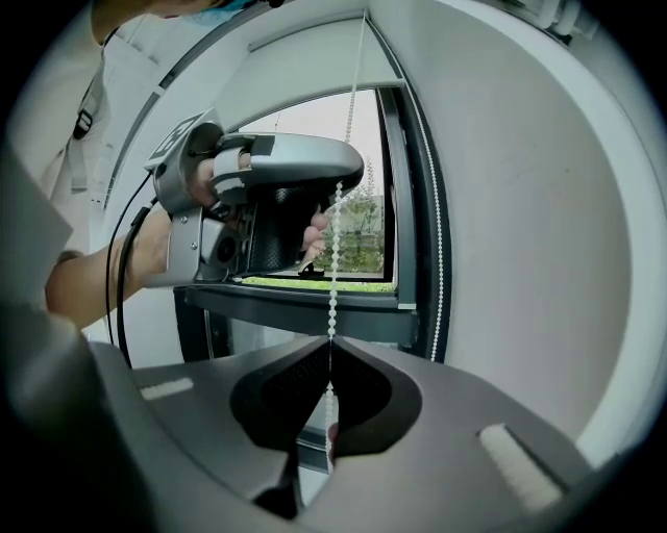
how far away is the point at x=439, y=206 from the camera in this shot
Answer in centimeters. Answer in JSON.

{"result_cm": 22.6}

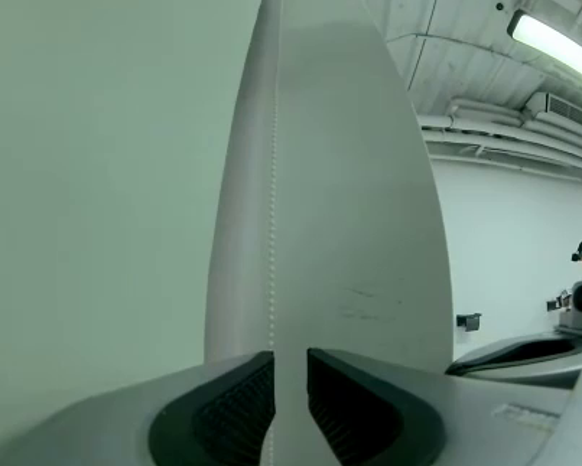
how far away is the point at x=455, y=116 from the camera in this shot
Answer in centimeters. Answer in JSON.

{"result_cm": 136.5}

